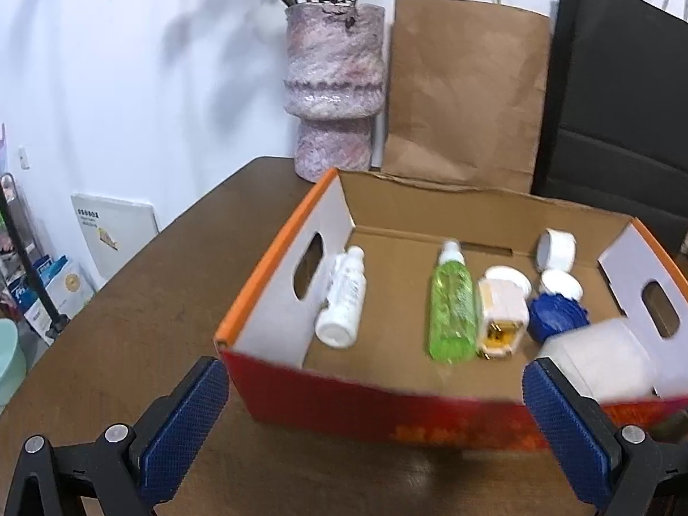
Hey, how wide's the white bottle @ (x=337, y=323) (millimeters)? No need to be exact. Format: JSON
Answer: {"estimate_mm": 25}
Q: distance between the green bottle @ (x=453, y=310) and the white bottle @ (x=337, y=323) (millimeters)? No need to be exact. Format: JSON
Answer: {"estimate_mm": 79}
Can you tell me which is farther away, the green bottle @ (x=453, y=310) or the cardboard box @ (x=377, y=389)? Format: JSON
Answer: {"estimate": "green bottle"}
